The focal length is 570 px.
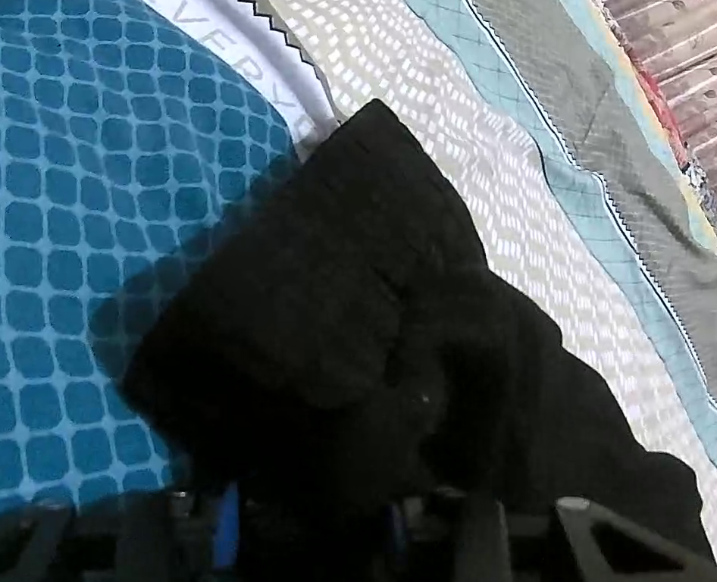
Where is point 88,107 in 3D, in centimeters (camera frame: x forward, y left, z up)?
(15.0, 7.9, 5.6)

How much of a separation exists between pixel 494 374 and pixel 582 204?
0.46 meters

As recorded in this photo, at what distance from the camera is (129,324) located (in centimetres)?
13.5

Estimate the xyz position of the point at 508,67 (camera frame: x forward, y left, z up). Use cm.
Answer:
(52.8, -15.3, 22.5)

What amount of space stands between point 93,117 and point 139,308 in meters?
0.06

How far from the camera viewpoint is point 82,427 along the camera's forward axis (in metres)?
0.11

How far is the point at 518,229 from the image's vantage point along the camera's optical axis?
40.7 cm

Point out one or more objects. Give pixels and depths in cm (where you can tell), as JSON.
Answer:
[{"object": "cream quilt", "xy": [487, 116], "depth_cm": 45.3}, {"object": "black pants", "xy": [373, 330]}]

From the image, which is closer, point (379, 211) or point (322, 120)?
point (379, 211)

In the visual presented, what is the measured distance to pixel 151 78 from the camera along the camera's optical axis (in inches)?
6.81

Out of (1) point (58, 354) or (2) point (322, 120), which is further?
(2) point (322, 120)

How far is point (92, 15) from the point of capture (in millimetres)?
165

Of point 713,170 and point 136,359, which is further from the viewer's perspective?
point 713,170

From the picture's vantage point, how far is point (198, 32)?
0.21 m

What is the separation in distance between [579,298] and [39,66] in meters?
0.43

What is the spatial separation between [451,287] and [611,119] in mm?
594

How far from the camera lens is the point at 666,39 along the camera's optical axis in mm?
1135

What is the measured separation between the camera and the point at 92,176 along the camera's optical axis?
0.14 metres
